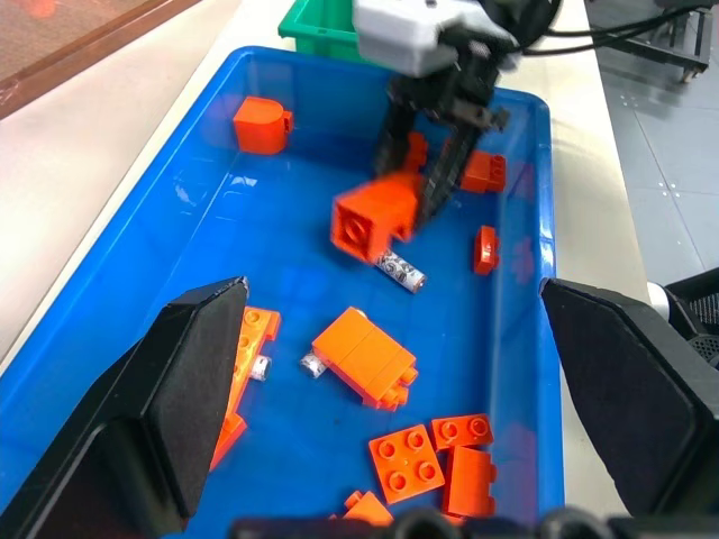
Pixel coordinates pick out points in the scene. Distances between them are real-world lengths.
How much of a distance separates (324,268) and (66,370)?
141 mm

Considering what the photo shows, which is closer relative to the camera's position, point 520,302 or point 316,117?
point 520,302

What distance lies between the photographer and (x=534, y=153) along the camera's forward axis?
0.880 feet

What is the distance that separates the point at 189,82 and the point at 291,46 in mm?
105

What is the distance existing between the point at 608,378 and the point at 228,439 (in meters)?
0.177

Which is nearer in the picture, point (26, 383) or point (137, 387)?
point (137, 387)

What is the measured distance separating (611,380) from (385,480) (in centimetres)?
15.3

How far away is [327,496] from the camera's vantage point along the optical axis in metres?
0.204

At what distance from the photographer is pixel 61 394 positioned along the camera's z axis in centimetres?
19.5

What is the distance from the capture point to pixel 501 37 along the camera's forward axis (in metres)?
0.214

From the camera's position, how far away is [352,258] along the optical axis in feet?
0.910

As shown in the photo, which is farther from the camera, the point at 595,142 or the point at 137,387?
the point at 595,142

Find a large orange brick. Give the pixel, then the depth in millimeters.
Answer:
(375, 219), 239 millimeters

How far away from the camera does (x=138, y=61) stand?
1.260 feet

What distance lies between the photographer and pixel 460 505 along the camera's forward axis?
193 mm

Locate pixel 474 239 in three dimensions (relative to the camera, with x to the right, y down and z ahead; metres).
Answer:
(0.076, -0.021, 0.292)

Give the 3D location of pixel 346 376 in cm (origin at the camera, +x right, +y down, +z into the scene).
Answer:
(-0.6, 5.0, 21.1)

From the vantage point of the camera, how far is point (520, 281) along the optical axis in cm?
23.5
